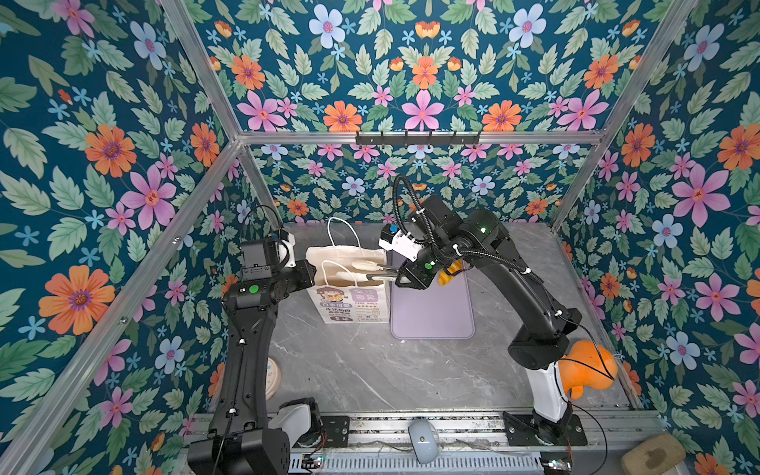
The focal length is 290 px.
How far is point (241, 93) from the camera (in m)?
0.855
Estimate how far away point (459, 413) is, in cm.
79.3
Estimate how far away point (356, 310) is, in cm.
86.0
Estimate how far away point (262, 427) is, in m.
0.417
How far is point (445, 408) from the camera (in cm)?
80.7
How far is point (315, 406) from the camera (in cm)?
68.1
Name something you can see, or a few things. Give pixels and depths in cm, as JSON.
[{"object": "black hook rack", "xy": [361, 139], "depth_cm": 93.2}]
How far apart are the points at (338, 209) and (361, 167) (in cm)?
23.6
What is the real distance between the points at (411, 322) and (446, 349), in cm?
13.7
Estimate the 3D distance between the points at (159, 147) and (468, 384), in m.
1.000
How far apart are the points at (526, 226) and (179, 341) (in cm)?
125.8
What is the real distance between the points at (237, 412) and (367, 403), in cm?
48.1
